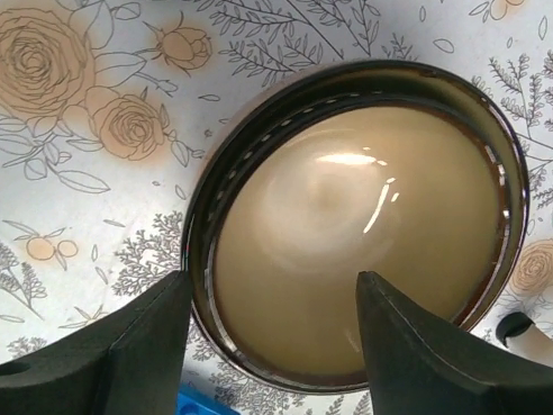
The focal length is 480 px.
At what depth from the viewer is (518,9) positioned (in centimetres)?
21.7

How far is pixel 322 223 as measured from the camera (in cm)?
18.4

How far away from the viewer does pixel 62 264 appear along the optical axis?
8.47 inches

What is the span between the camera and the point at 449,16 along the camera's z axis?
0.21m

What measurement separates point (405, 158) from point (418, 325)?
0.09 meters

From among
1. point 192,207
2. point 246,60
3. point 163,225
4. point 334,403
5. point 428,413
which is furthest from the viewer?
point 334,403

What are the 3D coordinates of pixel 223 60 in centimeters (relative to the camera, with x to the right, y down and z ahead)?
(-2.2, -6.0, 19.7)

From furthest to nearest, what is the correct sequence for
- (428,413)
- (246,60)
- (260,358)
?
(246,60) → (260,358) → (428,413)

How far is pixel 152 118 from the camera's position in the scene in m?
0.20

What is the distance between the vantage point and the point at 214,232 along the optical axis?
0.486 feet

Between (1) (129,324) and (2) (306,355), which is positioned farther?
(2) (306,355)

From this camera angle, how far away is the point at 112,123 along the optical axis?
0.644 ft

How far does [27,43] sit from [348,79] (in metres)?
0.12

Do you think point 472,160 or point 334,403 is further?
point 334,403

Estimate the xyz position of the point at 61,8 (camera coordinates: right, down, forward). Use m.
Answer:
(-0.078, -0.072, 0.177)

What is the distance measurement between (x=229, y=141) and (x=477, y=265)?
0.348 feet

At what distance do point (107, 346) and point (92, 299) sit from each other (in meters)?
0.15

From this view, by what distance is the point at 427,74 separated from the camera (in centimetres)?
14.6

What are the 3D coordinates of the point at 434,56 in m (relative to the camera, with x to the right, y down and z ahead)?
(0.071, -0.068, 0.216)

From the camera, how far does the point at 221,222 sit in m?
0.15

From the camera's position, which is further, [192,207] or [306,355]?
[306,355]

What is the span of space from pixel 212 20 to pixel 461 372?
16.3cm

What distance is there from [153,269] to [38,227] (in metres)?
0.05
